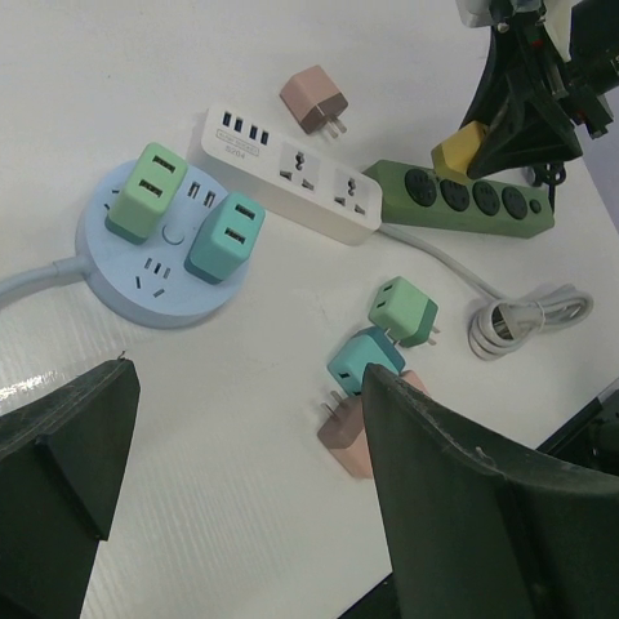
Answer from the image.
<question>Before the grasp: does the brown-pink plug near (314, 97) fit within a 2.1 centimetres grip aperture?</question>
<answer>No.</answer>
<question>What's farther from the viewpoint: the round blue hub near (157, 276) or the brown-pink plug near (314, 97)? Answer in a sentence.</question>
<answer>I think the brown-pink plug.</answer>
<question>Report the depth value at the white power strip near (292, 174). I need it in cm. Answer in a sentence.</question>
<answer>It's 37.4 centimetres away.</answer>
